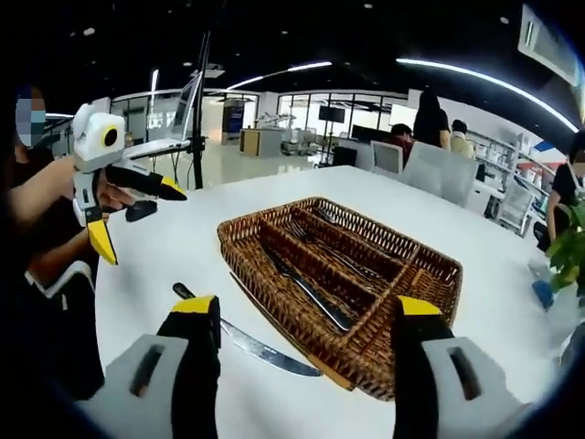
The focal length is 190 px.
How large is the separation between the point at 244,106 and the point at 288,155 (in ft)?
7.082

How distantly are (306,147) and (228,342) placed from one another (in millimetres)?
5415

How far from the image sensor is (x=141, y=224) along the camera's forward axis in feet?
1.127

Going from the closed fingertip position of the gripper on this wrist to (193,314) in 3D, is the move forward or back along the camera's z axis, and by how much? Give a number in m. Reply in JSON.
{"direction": "back", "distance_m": 0.049}

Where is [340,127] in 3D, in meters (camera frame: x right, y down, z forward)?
(1.048, -2.397, 4.999)

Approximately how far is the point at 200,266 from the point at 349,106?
18.672 ft

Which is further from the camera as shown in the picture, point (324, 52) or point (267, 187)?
point (324, 52)

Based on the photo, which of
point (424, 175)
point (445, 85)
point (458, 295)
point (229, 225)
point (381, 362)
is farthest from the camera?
point (445, 85)

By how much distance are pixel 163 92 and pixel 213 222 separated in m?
5.645

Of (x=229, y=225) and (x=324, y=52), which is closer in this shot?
(x=229, y=225)

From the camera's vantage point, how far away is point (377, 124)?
4.497m

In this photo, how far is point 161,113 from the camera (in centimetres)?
361.4

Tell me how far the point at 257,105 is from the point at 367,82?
335.8 centimetres

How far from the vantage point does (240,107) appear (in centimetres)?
506.7

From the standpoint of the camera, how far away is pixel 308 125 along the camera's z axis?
210.15 inches

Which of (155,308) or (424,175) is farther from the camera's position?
(424,175)

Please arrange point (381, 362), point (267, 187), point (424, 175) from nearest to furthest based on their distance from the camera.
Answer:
1. point (381, 362)
2. point (267, 187)
3. point (424, 175)

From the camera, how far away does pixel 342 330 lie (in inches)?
7.63

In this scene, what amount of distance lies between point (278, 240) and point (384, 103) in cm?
542.9

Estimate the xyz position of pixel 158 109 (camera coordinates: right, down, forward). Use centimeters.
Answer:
(-384.9, -276.3, 351.3)

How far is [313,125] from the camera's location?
17.495ft

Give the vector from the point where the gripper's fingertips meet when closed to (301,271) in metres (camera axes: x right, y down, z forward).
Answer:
(-0.014, 0.033, 0.158)

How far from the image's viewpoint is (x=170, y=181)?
0.764ft

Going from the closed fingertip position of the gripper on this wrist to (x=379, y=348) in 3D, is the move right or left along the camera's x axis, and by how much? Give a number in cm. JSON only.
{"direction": "right", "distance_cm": 7.7}

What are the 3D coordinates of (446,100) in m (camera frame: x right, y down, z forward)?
(3.398, -2.677, 3.042)

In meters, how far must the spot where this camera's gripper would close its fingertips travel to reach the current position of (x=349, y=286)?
0.112

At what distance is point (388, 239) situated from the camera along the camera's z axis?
34.2cm
